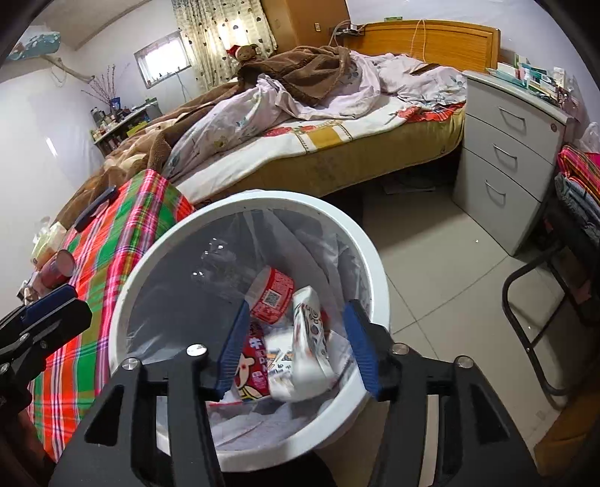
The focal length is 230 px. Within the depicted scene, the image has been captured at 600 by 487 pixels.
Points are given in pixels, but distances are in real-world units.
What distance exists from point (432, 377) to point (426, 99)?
953 mm

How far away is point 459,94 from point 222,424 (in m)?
1.115

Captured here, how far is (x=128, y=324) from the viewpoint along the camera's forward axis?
171 mm

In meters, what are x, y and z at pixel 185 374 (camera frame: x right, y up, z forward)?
(-0.035, -0.041, 0.061)

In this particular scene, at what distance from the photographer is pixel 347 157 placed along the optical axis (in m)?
0.603

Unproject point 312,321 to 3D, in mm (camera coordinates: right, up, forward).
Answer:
(17, -67, 203)

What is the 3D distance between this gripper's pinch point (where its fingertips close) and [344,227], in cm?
7.7

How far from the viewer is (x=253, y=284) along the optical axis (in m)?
0.232

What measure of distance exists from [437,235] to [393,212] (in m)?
0.202

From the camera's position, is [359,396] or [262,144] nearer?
[359,396]

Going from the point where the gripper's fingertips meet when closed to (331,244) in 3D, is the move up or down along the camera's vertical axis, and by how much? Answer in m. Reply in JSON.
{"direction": "up", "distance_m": 0.040}

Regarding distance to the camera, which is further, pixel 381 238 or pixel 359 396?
pixel 381 238

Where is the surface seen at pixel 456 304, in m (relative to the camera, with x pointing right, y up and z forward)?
(0.493, -0.171, 0.562)

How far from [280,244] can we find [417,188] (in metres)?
0.907

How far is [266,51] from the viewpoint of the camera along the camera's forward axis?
1.796m

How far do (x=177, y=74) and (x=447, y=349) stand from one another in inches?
121.07

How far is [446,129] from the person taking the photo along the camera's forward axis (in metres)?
0.588

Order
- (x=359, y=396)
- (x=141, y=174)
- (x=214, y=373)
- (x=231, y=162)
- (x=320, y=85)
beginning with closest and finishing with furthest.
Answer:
1. (x=214, y=373)
2. (x=359, y=396)
3. (x=141, y=174)
4. (x=231, y=162)
5. (x=320, y=85)

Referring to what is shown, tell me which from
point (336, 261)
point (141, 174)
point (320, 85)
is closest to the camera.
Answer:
point (336, 261)

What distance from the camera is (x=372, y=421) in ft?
1.377

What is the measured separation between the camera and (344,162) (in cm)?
61.0

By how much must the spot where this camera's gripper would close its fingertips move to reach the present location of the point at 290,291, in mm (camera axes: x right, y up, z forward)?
(-5, -7, 104)

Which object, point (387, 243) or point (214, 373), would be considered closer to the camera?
point (214, 373)

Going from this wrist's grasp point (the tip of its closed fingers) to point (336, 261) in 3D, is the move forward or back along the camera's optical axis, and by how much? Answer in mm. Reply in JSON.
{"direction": "forward", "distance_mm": 72}

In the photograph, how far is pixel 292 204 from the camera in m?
0.212

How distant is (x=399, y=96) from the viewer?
0.718 metres

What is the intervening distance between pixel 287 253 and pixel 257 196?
70 millimetres
